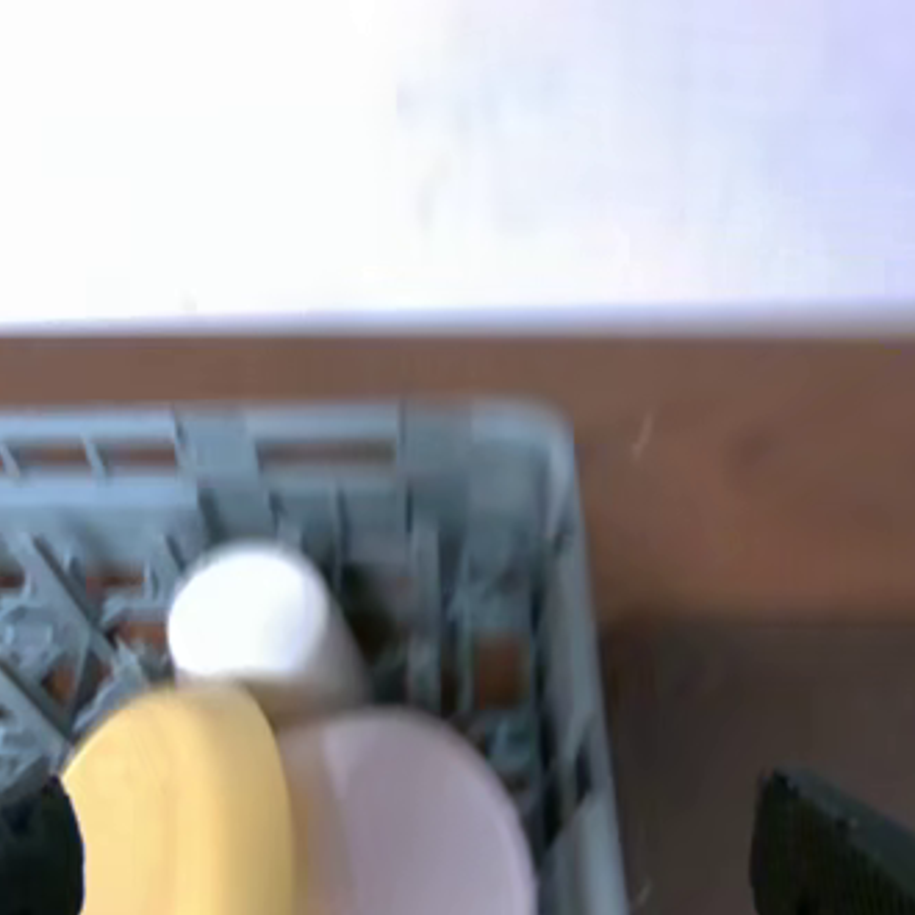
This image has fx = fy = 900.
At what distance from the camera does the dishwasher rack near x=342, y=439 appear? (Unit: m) 0.384 meters
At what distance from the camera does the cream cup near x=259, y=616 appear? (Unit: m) 0.314 meters
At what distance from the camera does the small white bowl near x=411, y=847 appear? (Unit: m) 0.281 meters
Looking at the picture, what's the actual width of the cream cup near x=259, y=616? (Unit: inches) 2.3 inches
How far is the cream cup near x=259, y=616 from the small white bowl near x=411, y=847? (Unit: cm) 9.2 centimeters
